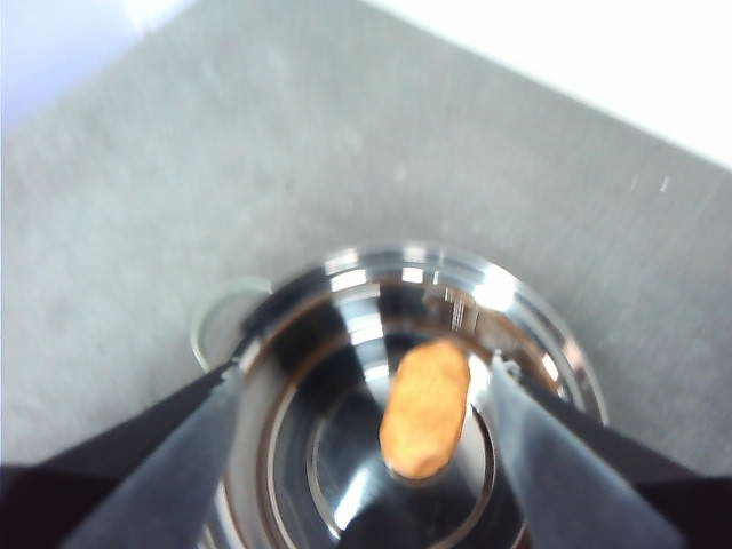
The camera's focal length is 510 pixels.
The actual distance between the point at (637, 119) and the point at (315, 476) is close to 0.467 m.
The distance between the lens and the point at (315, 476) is 0.375 m.
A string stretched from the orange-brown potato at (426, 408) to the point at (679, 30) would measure 0.398 m.
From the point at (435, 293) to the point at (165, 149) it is 0.407 m.
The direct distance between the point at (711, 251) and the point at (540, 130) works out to 0.199 m.
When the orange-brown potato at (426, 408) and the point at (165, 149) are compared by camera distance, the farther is the point at (165, 149).
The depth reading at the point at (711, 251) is 0.460 m.
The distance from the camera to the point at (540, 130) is 0.543 m.
